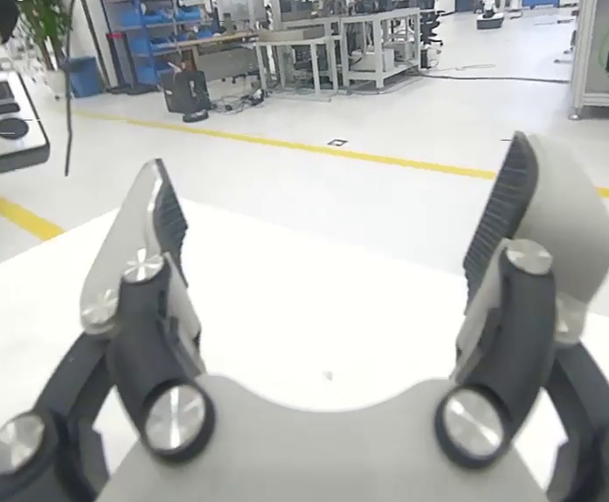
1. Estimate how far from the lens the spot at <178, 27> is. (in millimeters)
4278 mm, roughly.
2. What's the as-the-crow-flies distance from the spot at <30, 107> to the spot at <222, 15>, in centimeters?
It comes to 441.6 cm.
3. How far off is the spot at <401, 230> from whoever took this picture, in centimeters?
Looks like 174.6 cm.
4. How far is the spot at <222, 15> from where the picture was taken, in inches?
The camera is 151.3 in from the spot at <222, 15>.
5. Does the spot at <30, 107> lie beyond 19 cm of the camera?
yes
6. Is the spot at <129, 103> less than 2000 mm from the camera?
no
